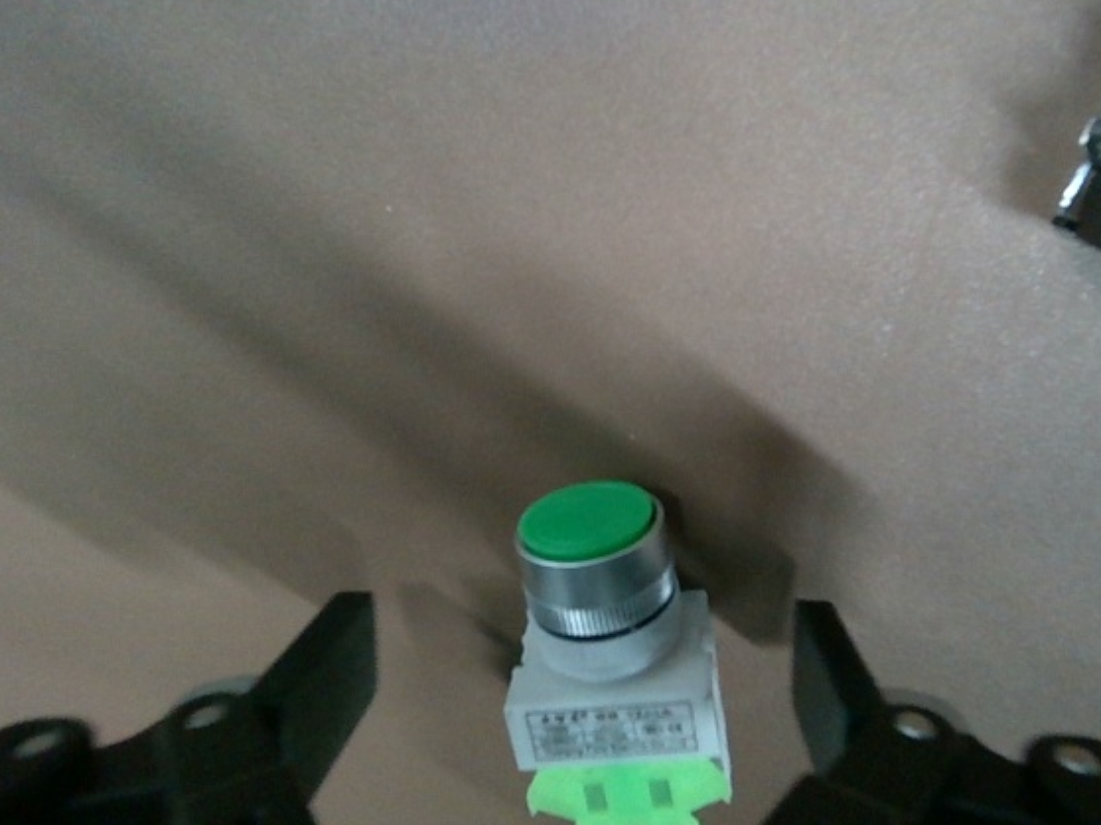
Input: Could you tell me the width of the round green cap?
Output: 24 millimeters
